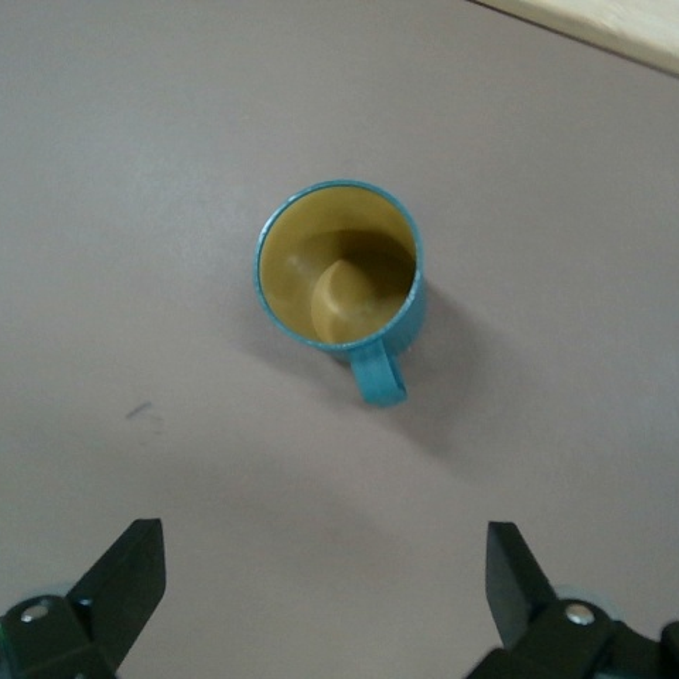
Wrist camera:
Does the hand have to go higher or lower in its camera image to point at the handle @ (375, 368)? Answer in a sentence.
It has to go up to point at the handle @ (375, 368).

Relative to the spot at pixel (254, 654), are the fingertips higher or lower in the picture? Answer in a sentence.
In the picture, the fingertips appear higher than the spot at pixel (254, 654).

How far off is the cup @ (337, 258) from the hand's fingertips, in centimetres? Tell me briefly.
About 22.3 centimetres.

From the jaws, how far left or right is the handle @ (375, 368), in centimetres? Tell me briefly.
1.8 centimetres to the right, more or less.

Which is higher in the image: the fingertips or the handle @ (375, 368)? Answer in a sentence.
In the image, the handle @ (375, 368) appears higher than the fingertips.

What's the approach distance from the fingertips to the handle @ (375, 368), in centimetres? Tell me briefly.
Around 10.0 centimetres forward.

